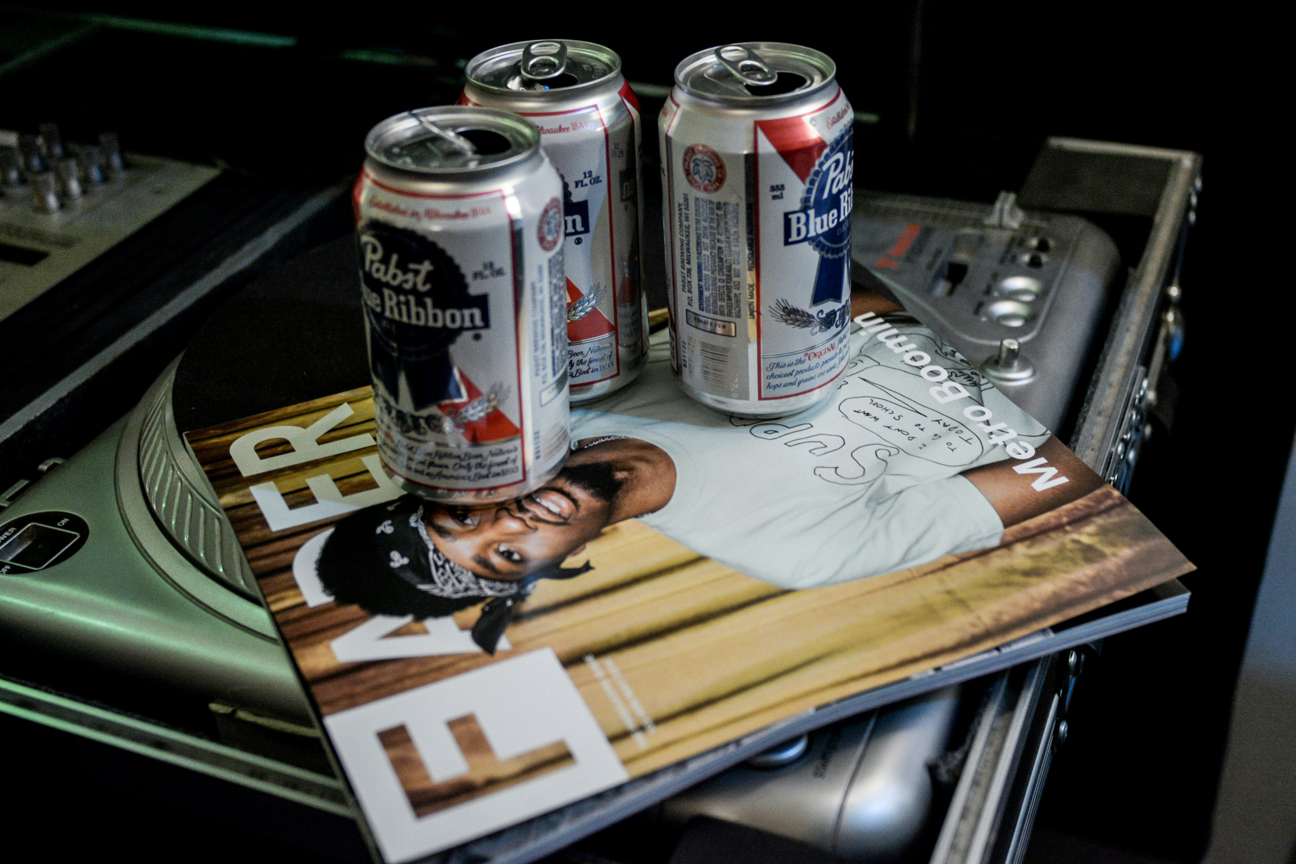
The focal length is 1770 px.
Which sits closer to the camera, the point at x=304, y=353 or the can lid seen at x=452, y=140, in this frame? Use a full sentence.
The point at x=304, y=353 and the can lid seen at x=452, y=140 differ in depth, and the closer of them is the can lid seen at x=452, y=140.
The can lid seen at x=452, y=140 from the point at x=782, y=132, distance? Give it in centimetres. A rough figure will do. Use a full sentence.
The straight-line distance between the can lid seen at x=452, y=140 and the point at x=782, y=132 is 11 centimetres.
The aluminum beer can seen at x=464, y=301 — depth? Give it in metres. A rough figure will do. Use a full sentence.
Measured from the camera, the aluminum beer can seen at x=464, y=301 is 0.55 metres away.
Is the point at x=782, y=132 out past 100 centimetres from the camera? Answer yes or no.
No.
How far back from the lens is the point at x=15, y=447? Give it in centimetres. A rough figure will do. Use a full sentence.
The point at x=15, y=447 lies at roughly 70 centimetres from the camera.
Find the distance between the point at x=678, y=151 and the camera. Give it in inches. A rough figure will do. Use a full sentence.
The distance between the lens and the point at x=678, y=151 is 23 inches.
